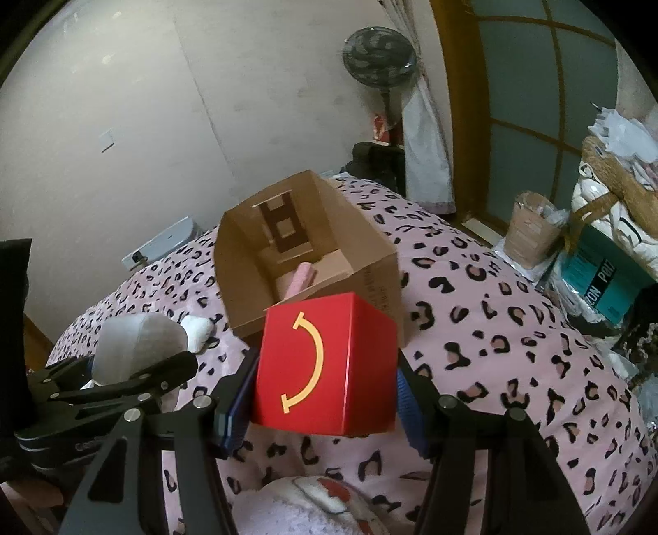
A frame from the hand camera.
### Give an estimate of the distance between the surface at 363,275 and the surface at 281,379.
0.116 m

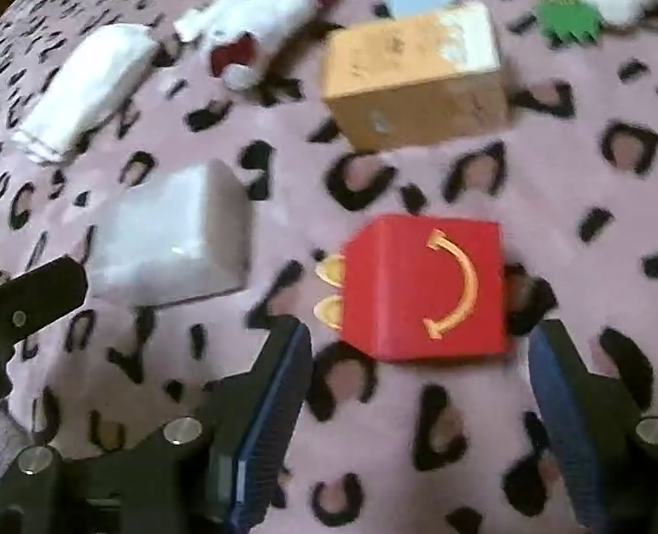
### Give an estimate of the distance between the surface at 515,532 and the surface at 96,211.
0.296 m

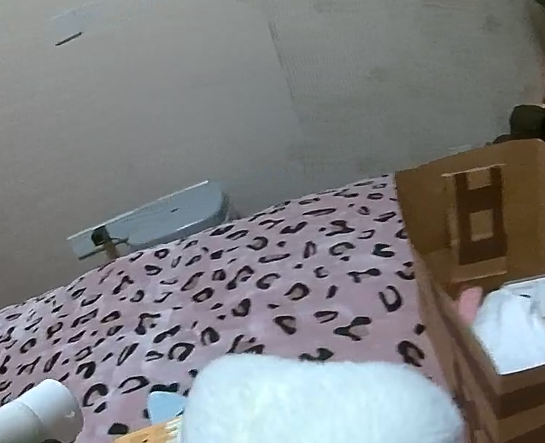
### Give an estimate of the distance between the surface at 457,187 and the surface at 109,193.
1.209 m

